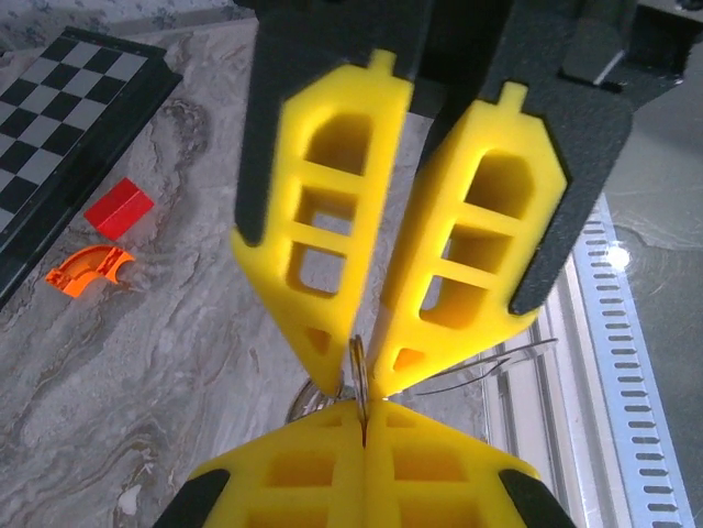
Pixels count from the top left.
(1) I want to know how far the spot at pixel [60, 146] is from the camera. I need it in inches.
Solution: I'd say 19.0 in.
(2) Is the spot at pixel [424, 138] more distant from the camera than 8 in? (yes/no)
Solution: Yes
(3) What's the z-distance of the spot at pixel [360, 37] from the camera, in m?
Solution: Somewhere near 0.067 m.
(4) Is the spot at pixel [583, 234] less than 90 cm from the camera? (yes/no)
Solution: Yes
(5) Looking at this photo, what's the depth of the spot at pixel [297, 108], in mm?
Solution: About 70 mm.
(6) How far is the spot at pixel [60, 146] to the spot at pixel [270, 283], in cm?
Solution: Straight line: 53.0 cm.
